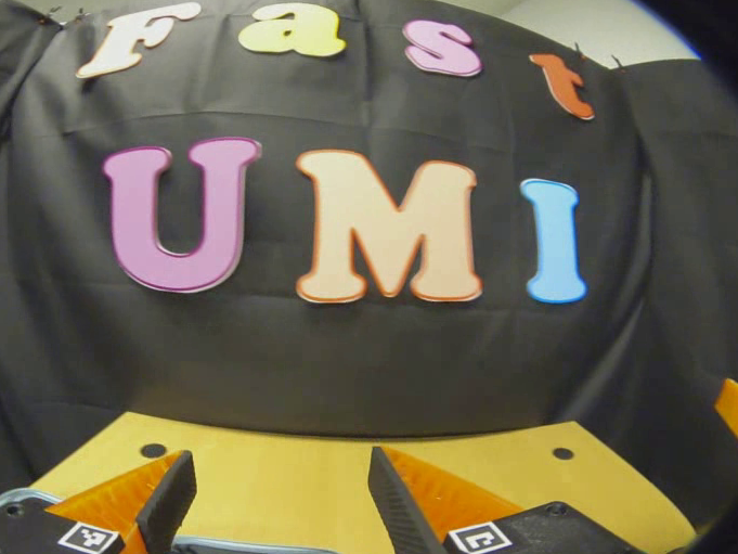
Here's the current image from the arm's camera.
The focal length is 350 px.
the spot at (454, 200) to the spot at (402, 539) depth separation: 514mm
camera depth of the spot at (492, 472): 544mm
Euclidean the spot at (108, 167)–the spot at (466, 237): 661mm
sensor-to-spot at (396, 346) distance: 614mm
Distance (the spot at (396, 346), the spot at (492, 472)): 350mm
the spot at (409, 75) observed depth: 576mm
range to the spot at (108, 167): 465mm
